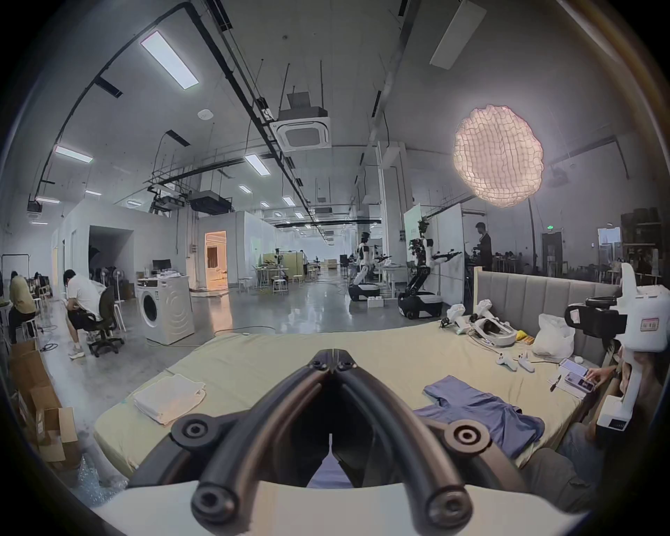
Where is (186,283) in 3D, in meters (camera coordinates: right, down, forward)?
(-2.035, 0.207, 2.210)

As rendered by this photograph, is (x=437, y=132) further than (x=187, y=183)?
No

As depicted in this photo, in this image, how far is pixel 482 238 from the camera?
374.9cm

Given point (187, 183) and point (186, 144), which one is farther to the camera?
point (187, 183)

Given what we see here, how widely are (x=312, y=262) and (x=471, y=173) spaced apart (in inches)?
275.16

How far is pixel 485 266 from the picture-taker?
3.566 meters

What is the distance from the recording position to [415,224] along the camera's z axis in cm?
417.7

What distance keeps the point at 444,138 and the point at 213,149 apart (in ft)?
26.655

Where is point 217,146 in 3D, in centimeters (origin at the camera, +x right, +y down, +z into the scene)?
(-401.7, -419.4, 512.1)

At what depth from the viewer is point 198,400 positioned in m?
0.490

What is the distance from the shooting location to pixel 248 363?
84.0 cm

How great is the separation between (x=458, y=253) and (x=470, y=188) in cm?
153.7

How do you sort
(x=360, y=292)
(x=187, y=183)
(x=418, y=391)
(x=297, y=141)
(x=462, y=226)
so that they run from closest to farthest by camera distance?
(x=418, y=391) → (x=462, y=226) → (x=297, y=141) → (x=360, y=292) → (x=187, y=183)

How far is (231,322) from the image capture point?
118.54 inches

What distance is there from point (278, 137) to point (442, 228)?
3476mm

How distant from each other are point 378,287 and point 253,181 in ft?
20.896

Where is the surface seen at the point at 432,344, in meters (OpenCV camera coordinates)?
(0.538, 0.423, 0.967)

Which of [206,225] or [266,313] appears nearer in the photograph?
[266,313]

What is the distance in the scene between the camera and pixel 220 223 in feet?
22.101

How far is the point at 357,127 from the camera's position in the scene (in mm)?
5251

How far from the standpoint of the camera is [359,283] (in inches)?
176.98

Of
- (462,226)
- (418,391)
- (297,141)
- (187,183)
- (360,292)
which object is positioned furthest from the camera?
(187,183)

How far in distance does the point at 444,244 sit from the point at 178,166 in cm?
929.7
